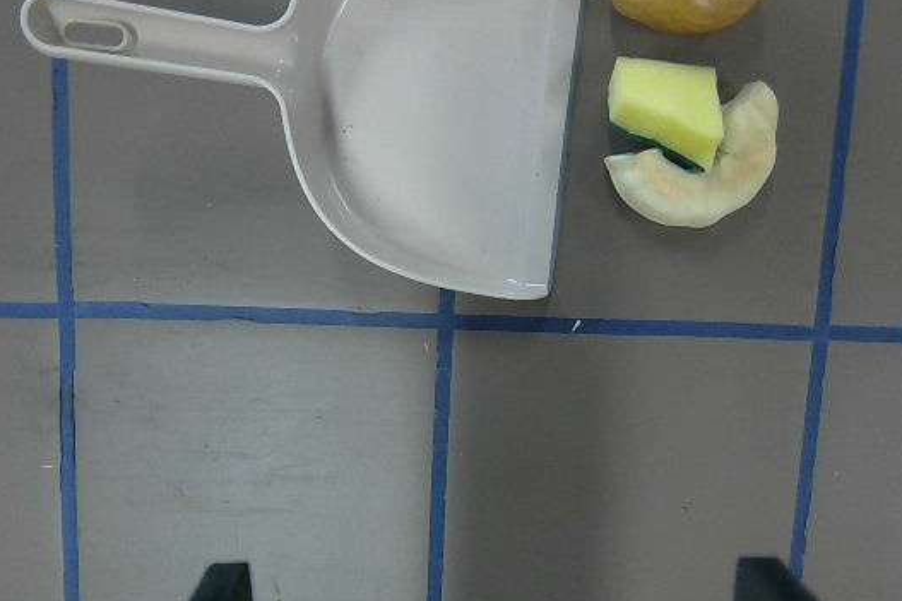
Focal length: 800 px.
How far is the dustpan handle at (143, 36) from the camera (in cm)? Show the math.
Physical size ≈ 13.2 cm
Edge pixels: (21, 18), (294, 59)
Size in pixels = √((294 - 21)² + (59 - 18)²) = 276 px
Depth = focal length × physical size / size in pixels = 800 × 13.2 / 276 = 38.3 cm
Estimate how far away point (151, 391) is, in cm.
50.7
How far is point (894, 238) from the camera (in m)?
0.499
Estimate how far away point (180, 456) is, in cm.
51.3
